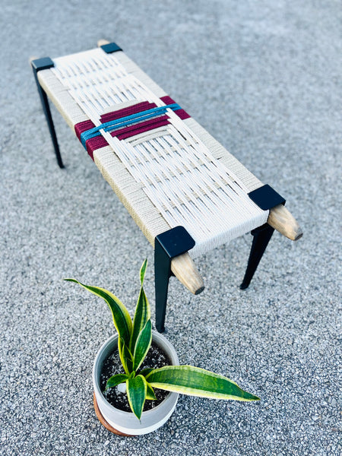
(1) Estimate the distance from the camera to the bench seen at x=159, y=164.
Solution: 1.66m
